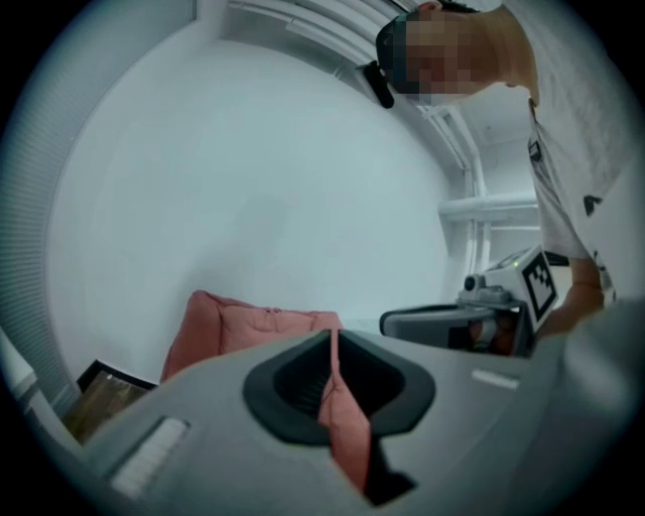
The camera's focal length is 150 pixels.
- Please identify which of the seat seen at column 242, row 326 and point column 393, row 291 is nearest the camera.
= seat seen at column 242, row 326
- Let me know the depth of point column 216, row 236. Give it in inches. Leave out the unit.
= 25.8
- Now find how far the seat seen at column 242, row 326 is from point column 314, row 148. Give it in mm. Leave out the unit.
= 1067
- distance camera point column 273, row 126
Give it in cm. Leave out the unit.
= 73.3
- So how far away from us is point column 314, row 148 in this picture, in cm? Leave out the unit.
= 86.3
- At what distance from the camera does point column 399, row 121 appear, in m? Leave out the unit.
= 1.250
